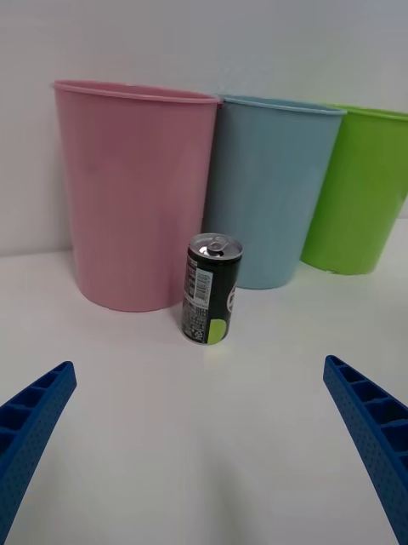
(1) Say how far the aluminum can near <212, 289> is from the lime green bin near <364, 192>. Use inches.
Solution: ~11.0 in
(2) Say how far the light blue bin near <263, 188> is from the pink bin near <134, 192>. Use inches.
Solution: ~5.9 in
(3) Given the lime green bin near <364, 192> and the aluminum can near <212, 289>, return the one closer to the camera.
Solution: The aluminum can
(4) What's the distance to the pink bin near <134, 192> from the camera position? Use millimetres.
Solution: ~311 mm
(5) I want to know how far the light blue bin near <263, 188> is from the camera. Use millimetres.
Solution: ~379 mm
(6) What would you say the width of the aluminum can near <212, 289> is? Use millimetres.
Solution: ~49 mm
